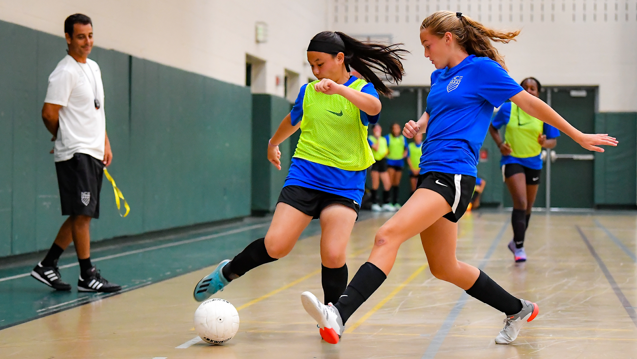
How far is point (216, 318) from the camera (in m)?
7.594
